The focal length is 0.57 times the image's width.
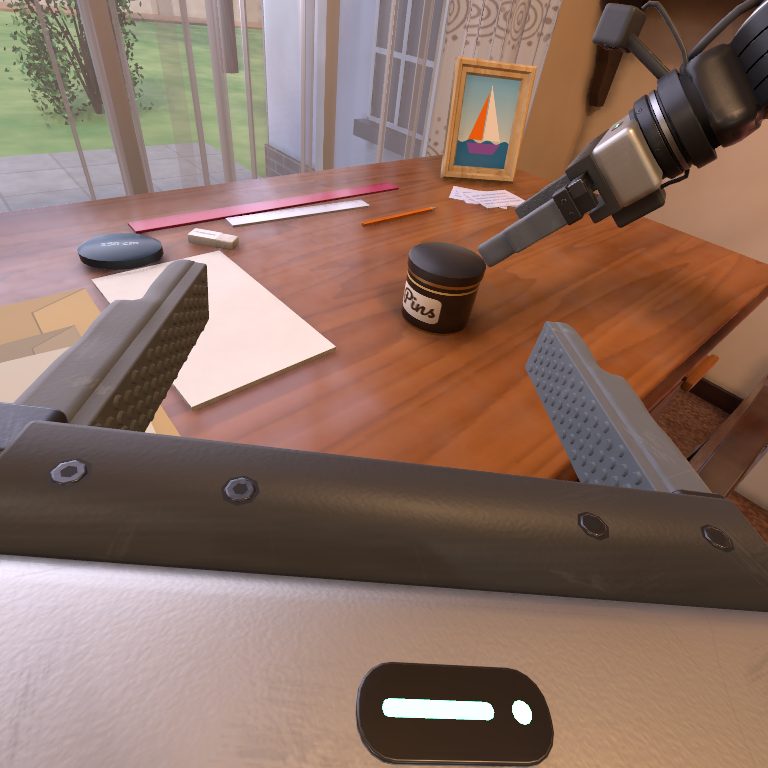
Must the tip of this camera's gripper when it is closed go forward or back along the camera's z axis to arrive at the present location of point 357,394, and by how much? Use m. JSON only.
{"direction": "forward", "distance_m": 0.262}

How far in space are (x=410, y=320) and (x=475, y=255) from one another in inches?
3.95

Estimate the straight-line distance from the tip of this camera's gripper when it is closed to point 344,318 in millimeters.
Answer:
359

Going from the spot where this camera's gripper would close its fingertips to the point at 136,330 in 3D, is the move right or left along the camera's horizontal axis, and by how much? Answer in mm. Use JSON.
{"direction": "left", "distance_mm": 55}

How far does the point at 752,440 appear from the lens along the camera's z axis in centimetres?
25.9

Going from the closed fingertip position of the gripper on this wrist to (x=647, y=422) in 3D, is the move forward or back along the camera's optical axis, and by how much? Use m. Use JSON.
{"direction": "back", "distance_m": 0.037}

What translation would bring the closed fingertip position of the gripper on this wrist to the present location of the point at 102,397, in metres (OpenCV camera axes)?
(-0.052, 0.024, -0.066)

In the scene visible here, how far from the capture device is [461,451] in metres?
0.375

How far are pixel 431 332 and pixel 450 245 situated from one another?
4.03 inches

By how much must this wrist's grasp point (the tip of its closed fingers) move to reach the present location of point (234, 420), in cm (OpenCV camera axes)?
(-12.2, 5.2, 22.1)

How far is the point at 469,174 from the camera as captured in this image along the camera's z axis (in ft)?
3.056

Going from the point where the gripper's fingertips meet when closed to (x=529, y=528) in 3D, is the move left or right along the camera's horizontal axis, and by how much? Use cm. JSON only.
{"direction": "right", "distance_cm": 2.2}

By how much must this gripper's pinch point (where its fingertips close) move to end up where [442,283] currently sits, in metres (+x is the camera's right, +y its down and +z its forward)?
(0.061, -0.080, 0.305)

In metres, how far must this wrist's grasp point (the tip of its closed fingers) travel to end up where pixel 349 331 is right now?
0.339

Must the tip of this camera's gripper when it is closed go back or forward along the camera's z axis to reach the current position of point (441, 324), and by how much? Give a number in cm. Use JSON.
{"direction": "forward", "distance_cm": 33.8}

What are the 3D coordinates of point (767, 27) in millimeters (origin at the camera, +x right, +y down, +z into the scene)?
(230, -214, 270)

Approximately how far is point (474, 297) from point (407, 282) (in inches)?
2.94

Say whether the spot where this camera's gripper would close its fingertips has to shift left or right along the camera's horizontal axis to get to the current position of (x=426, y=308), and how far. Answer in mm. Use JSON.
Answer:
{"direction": "right", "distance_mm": 47}

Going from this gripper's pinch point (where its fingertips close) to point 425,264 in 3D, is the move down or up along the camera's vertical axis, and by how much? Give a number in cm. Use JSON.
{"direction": "up", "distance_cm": 10.2}

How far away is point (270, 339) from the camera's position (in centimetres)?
45.1
